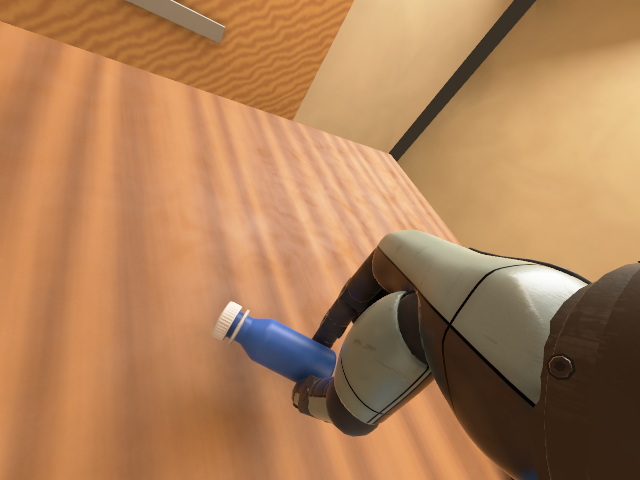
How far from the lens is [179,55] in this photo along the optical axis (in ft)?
3.879

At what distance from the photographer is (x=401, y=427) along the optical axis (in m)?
0.225

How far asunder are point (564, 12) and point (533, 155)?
0.867 meters

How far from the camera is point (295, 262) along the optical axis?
28.0 cm

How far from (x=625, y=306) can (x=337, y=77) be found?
1.886m

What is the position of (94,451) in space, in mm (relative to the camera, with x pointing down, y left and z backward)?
(100, 107, -132)

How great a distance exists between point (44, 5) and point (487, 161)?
243.8 centimetres

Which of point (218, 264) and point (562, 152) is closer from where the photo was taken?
point (218, 264)

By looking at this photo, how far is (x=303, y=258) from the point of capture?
0.289m

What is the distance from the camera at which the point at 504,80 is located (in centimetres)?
197.5

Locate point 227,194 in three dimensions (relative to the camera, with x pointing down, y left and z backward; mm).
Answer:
(-47, 96, -290)

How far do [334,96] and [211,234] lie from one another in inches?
69.18

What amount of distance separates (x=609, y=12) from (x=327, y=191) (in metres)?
2.347

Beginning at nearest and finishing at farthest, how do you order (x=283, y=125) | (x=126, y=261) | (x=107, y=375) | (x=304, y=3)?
(x=107, y=375)
(x=126, y=261)
(x=283, y=125)
(x=304, y=3)

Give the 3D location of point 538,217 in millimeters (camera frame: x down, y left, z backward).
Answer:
(-147, -1424, -1815)

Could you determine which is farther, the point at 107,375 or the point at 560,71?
the point at 560,71

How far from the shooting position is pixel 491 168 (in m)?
2.032

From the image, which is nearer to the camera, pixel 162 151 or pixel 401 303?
pixel 401 303

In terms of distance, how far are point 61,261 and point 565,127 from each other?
238.5cm

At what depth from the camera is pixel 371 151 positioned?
619 mm

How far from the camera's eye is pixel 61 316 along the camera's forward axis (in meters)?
0.157

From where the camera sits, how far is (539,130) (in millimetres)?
1817

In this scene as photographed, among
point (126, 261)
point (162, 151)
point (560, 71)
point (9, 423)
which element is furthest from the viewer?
point (560, 71)
